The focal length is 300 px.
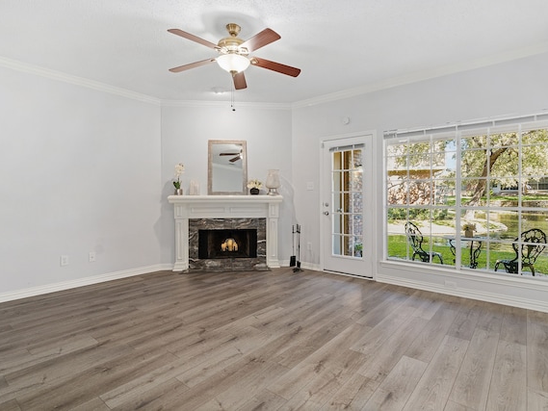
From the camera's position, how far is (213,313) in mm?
3062

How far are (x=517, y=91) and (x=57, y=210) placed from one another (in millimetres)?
5608

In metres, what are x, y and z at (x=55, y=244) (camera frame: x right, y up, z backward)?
(-2.77, -0.50, -3.92)

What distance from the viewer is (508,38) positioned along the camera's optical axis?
293 cm

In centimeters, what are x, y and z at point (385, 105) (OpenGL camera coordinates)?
(155, 139, -414)

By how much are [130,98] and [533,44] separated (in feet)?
16.7

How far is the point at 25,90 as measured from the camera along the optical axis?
12.1 feet

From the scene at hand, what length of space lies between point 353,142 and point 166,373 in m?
3.73

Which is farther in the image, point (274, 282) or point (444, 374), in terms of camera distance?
point (274, 282)

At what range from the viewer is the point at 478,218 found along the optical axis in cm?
449

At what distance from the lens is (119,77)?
4.07 meters

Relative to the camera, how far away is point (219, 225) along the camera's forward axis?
16.3 ft

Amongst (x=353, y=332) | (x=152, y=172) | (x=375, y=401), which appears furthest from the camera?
(x=152, y=172)

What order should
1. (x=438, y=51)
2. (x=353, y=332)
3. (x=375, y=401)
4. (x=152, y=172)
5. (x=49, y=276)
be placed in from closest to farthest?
(x=375, y=401) < (x=353, y=332) < (x=438, y=51) < (x=49, y=276) < (x=152, y=172)

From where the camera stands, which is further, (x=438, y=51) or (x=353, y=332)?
(x=438, y=51)

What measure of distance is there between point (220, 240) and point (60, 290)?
2227 mm

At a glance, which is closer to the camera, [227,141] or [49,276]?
[49,276]

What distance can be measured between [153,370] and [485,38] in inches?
163

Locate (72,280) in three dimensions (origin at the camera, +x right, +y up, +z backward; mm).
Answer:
(-2655, -993, -4070)

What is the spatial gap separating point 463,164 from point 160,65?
3934mm

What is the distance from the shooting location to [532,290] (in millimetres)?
3115

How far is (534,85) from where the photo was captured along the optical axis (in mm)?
3095

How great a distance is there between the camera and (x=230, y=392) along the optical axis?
182cm
